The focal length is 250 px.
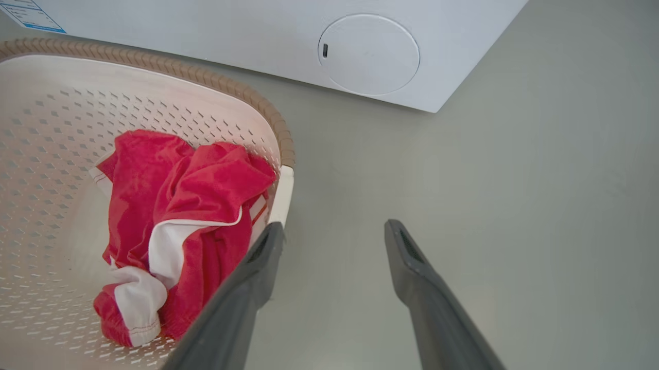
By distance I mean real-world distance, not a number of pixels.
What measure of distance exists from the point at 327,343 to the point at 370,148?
0.241 m

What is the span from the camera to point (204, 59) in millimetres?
334

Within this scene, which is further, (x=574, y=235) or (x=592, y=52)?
(x=592, y=52)

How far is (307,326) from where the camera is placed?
0.282 meters

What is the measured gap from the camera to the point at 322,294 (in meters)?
0.289

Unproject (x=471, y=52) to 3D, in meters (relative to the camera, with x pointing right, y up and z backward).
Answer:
(0.135, 0.144, -0.233)

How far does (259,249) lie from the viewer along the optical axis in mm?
90

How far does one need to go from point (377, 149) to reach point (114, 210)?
31.1 centimetres

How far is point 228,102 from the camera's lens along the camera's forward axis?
0.208 meters

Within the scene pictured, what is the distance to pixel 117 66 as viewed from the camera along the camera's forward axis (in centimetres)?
20.1

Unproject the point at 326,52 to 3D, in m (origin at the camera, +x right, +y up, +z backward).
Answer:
(-0.002, 0.168, -0.275)

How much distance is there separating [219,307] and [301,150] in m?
0.281

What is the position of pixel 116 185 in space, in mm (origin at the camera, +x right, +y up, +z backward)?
(-242, 23, -284)

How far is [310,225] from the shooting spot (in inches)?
12.06

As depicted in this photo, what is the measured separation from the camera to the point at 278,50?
0.945 feet

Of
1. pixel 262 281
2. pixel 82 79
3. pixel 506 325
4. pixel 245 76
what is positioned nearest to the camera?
pixel 262 281

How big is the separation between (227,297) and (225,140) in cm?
23.6

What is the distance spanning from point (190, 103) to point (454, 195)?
30.8 centimetres

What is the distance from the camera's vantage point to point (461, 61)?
0.810 feet

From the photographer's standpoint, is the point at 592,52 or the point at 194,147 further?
the point at 592,52

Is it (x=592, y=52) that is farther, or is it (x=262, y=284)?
(x=592, y=52)

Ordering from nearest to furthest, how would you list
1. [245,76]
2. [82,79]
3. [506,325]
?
[82,79]
[506,325]
[245,76]

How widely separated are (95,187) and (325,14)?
307mm
